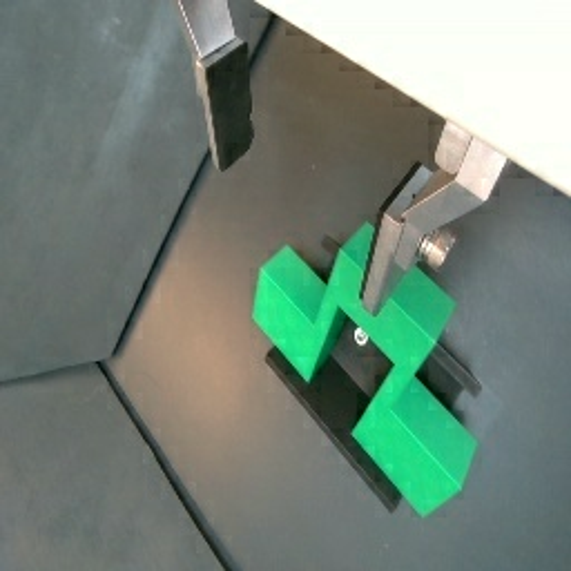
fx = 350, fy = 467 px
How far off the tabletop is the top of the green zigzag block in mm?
93

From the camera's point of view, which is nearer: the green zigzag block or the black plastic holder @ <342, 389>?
green zigzag block

